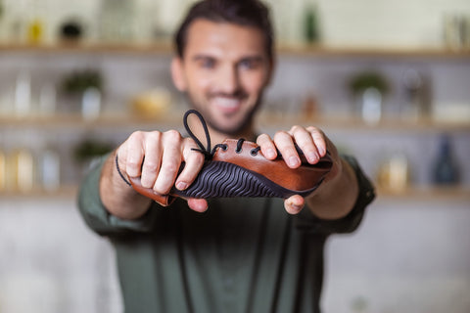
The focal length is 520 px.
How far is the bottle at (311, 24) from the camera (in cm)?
311.1
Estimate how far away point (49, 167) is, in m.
3.06
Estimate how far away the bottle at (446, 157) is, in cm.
318.2
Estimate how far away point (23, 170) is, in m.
2.99
